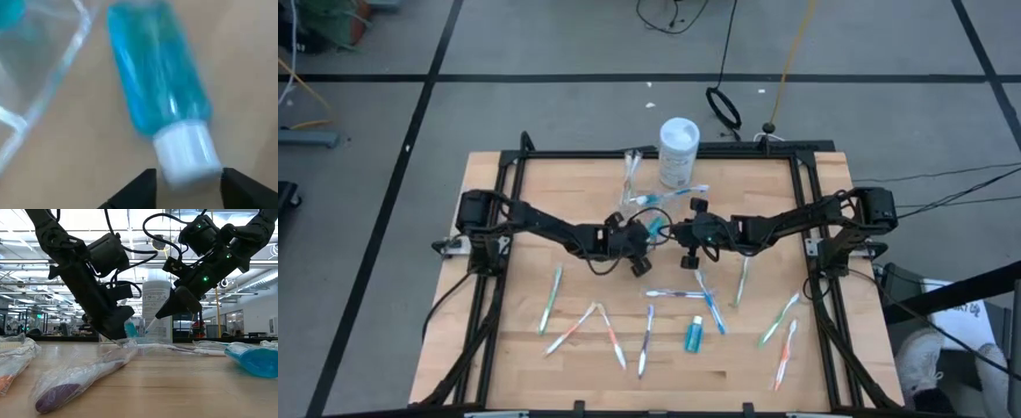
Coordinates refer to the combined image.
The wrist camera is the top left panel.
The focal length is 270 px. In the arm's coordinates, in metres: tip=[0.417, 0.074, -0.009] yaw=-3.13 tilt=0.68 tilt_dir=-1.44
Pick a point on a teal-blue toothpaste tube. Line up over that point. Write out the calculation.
Teal-blue toothpaste tube: pixel (160, 71)
Spot straight below the gripper: (188, 177)
Gap right in the image ≈ -0.009 m
Gap up in the image ≈ 0.035 m
Image right, in the arm's axes = (cos(yaw), sin(yaw)) = (cos(-3.13), sin(-3.13)) = (-1.000, -0.012)
Image up, in the arm's axes = (-sin(yaw), cos(yaw)) = (0.012, -1.000)
Move = gap right × image right + gap up × image up = -0.009 × (-1.000, -0.012) + 0.035 × (0.012, -1.000) = (0.009, -0.035) m
Goal = tip + move = (0.417, 0.074) + (0.009, -0.035) = (0.426, 0.039) m
Length of the move = √(0.009² + (-0.035)²) = 0.036 m
Lined up already (within 0.02 m)? 0.036 ≥ 0.02, so no
